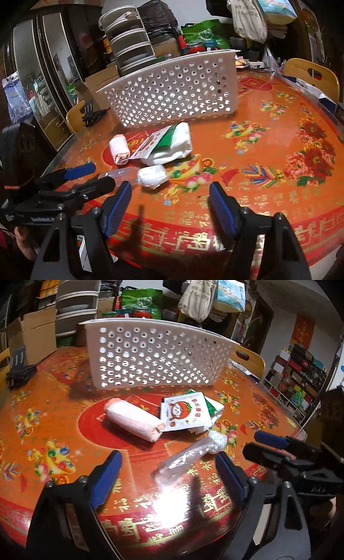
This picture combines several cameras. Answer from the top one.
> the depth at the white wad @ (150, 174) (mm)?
151 millimetres
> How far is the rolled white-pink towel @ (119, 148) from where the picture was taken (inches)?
8 inches
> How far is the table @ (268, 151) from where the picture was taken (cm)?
15 centimetres
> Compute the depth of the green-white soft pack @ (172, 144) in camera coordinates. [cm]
17 centimetres
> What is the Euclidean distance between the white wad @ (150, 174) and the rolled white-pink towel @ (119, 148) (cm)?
9 centimetres
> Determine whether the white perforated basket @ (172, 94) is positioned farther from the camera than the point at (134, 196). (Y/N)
Y
